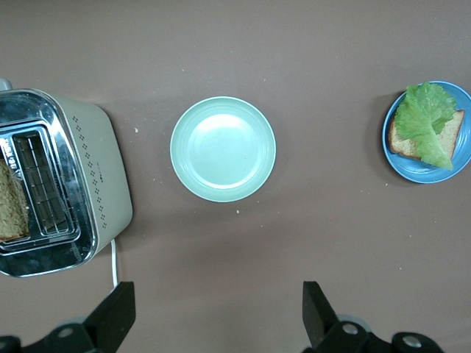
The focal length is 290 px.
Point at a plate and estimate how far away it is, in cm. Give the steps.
Position in the image: (223, 146)
Opposite edges: (170, 149), (275, 149)
Apparent size = 275 - 170 = 105 px
Real size: about 19.9 cm
Distance from the camera = focal length * real size / apparent size = 290 * 19.9 / 105 = 55.0 cm
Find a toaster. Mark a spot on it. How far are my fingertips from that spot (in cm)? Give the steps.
Where the fingertips would meet: pixel (219, 287), depth: about 16.4 cm
Toaster: pixel (61, 154), depth: about 37.0 cm
Ahead = object depth - fingertip depth = 37.0 - 16.4 = 20.6 cm
Right of the fingertips: about -22.0 cm
Down from the fingertips: about -9.6 cm
Distance = sqrt(ahead^2 + right^2 + down^2) = sqrt(20.6^2 + (-22.0)^2 + (-9.6)^2) = 31.6 cm
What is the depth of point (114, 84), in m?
0.534
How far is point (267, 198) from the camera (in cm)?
58.0
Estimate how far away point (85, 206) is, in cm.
38.7
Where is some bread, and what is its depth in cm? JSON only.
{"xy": [405, 147], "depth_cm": 55.1}
